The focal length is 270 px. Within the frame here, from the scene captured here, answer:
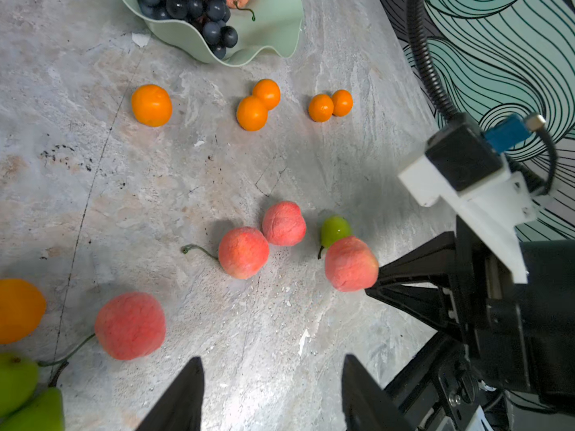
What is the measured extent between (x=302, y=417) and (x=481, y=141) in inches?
9.35

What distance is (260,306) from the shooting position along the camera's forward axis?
0.246m

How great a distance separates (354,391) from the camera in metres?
0.080

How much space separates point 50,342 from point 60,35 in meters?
0.226

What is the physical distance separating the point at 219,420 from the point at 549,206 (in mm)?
670

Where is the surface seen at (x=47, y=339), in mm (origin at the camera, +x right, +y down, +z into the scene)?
(-149, 72, 161)

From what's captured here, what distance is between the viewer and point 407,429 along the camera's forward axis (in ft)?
0.210

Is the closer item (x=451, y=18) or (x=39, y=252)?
(x=39, y=252)

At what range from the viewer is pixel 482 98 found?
58.7 centimetres

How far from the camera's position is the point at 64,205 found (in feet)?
0.605

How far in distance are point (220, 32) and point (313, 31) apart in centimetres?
22.1

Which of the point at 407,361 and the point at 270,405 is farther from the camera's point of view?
the point at 407,361

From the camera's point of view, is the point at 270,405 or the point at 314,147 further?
the point at 314,147

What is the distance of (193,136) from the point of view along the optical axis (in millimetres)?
258

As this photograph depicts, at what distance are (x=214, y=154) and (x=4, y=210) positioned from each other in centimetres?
15.8

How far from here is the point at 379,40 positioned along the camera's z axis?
0.556 m

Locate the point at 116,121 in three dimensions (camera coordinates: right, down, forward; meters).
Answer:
(-0.145, -0.075, 0.221)

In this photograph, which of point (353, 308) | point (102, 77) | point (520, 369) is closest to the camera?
point (520, 369)

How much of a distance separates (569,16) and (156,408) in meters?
0.743

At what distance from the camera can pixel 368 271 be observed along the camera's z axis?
21.2cm

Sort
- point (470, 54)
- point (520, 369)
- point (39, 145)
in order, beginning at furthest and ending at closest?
point (470, 54) > point (39, 145) > point (520, 369)

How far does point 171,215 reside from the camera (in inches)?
8.83

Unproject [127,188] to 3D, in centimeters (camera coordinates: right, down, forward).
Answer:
(-12.9, -2.0, 21.1)
